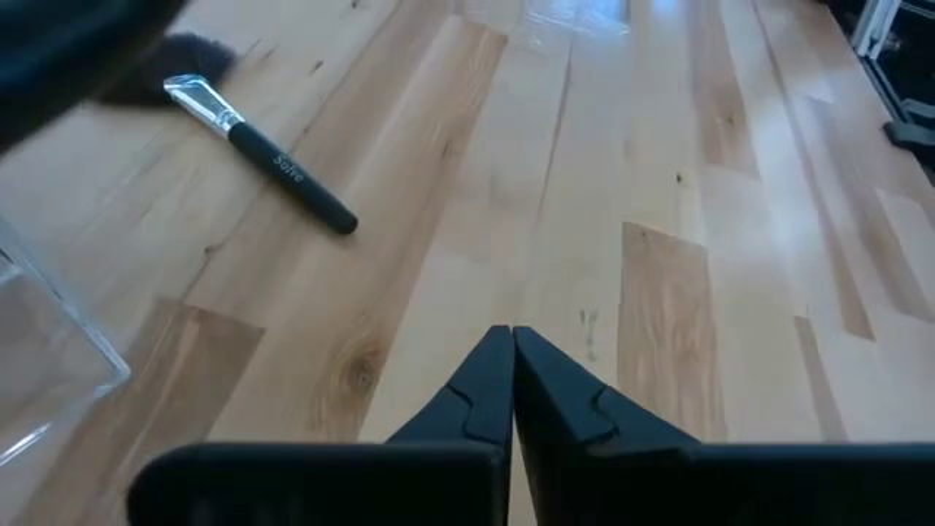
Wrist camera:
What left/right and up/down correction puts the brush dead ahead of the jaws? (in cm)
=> 15.4 centimeters left, 7.3 centimeters up.
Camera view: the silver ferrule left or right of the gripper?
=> Left.
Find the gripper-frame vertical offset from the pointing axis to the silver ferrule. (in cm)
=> 5.9 centimeters up.
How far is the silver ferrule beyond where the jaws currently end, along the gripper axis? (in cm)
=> Roughly 13.5 centimeters.
